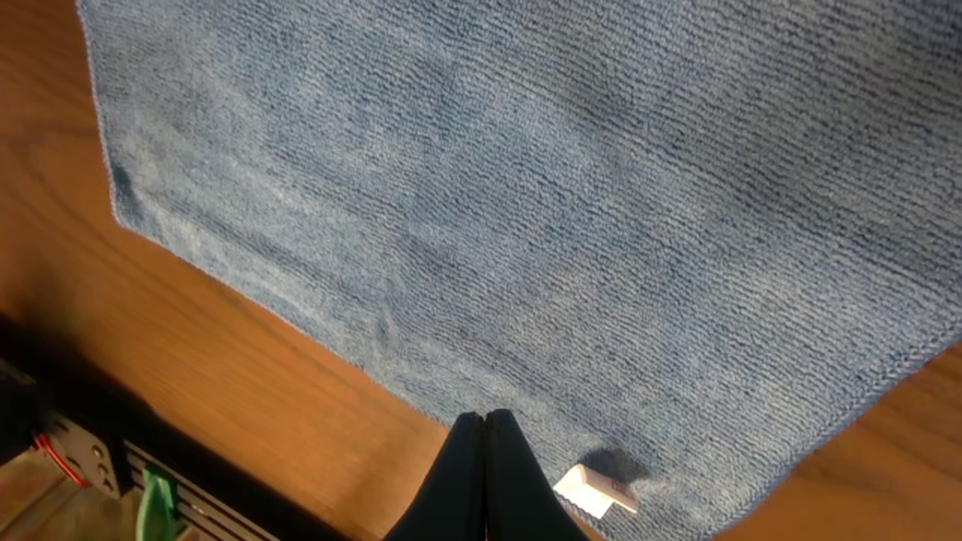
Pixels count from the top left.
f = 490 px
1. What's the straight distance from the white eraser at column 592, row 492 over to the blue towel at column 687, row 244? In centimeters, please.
around 10.5 cm
